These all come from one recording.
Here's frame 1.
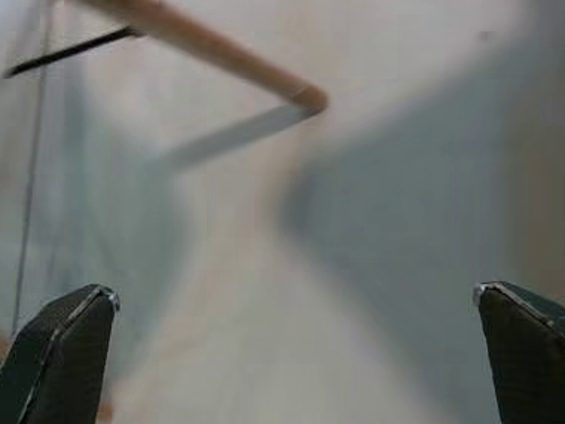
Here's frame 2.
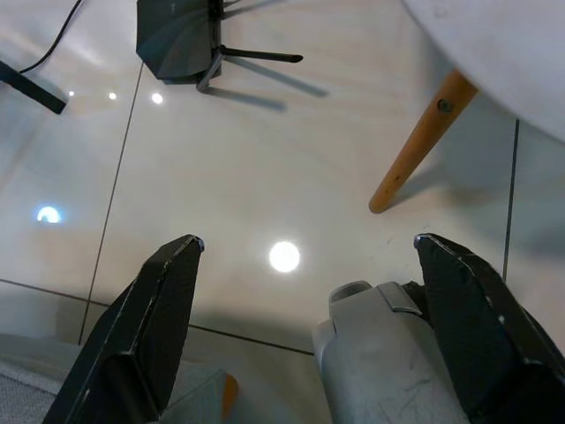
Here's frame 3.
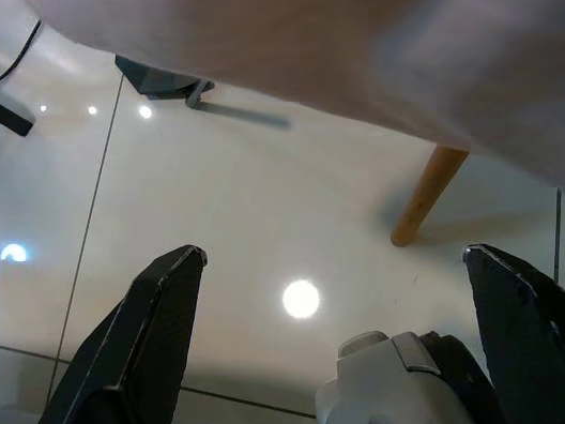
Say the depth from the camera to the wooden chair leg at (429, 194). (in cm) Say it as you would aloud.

forty-four centimetres

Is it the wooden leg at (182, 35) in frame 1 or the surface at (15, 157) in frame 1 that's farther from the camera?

the surface at (15, 157) in frame 1

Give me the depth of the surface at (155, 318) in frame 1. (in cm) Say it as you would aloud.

sixty-two centimetres

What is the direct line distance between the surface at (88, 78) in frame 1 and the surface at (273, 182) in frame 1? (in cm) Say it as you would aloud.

thirty-one centimetres

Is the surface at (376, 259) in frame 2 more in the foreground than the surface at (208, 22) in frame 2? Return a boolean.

true

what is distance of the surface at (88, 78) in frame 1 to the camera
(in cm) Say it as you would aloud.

seventy-seven centimetres

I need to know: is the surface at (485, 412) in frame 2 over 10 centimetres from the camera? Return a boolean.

false

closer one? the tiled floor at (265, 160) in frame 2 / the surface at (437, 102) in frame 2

the surface at (437, 102) in frame 2

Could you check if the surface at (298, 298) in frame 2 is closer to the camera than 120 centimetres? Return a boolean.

true

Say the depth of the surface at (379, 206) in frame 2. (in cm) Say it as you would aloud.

fifty-one centimetres

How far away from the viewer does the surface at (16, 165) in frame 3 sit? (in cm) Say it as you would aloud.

seventy-five centimetres

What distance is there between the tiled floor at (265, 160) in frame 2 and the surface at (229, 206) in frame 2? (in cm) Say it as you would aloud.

ten centimetres

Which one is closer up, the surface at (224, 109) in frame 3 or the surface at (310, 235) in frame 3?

the surface at (310, 235) in frame 3

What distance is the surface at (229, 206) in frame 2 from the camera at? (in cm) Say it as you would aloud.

fifty-nine centimetres

